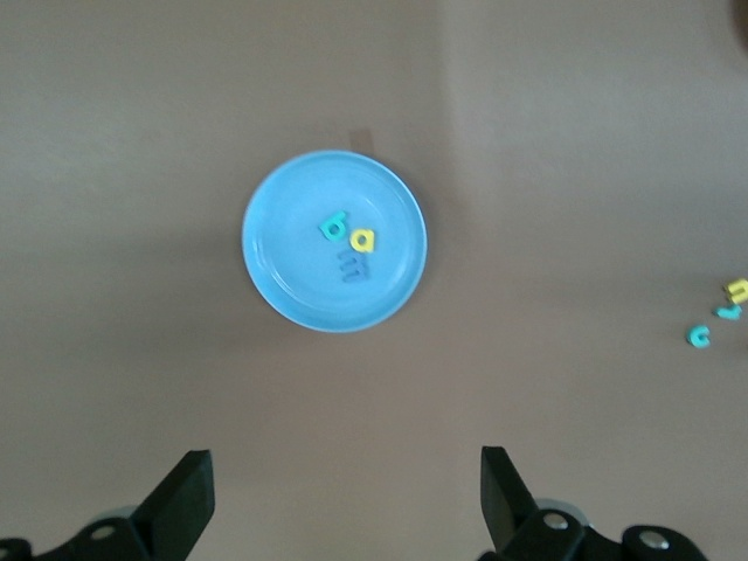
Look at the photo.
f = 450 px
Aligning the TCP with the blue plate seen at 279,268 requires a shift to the left.
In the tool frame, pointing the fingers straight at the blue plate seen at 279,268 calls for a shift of 10.0 cm left and 5.1 cm up.
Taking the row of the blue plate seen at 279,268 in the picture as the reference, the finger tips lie below it.
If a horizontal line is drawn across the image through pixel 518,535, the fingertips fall above it.
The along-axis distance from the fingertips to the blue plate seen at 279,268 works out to 35.2 cm.
